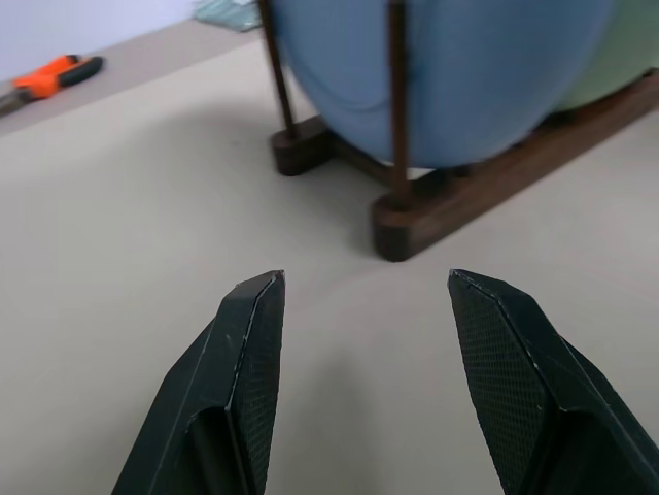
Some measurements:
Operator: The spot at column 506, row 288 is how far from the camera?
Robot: Approximately 8 cm.
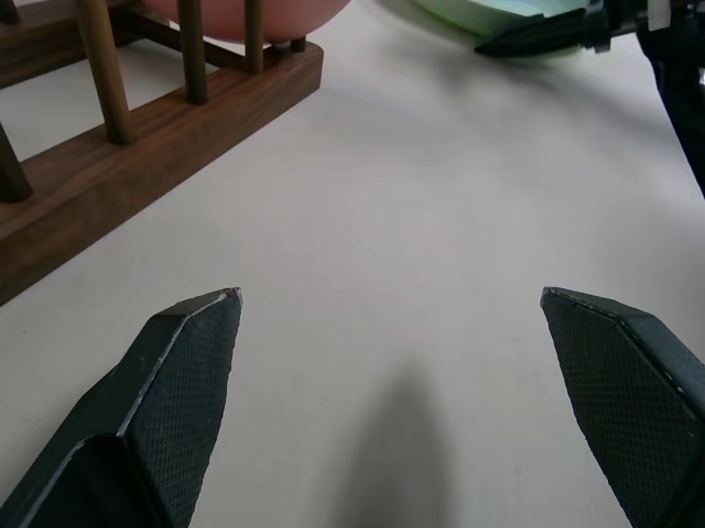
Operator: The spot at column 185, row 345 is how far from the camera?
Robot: Approximately 7 cm.
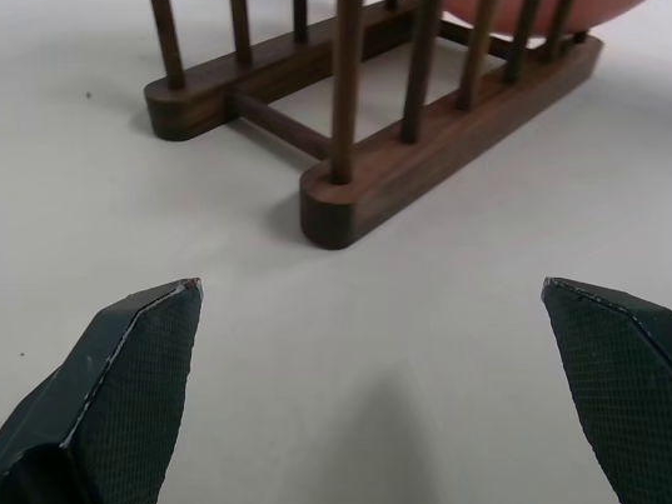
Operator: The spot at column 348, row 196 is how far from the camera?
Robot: Approximately 16 cm.
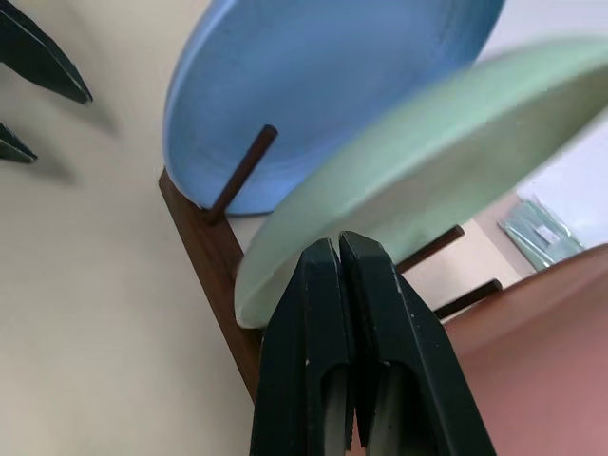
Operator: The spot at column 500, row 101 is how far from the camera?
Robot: Approximately 10 cm.
